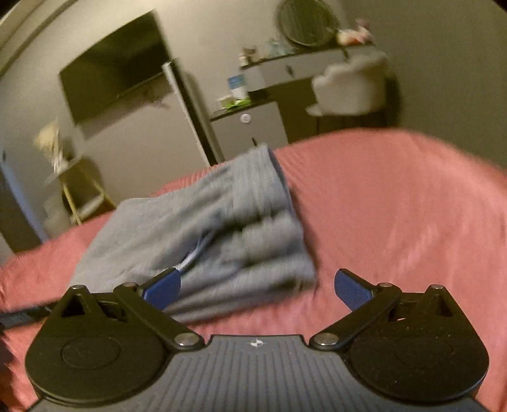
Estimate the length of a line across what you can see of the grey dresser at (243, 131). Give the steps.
Physical size ≈ 41.3 cm
Edge pixels: (217, 139), (282, 121)
Size in pixels = √((282 − 217)² + (139 − 121)²) = 67 px
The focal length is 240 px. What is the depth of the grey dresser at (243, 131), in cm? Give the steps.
Depth = focal length × physical size / size in pixels = 240 × 41.3 / 67 = 147.9 cm
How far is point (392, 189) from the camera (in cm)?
31.5
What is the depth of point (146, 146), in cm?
173.8
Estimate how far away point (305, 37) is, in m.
1.331
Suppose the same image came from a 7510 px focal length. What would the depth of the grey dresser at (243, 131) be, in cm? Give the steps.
Depth = focal length × physical size / size in pixels = 7510 × 41.3 / 67 = 4629.3 cm
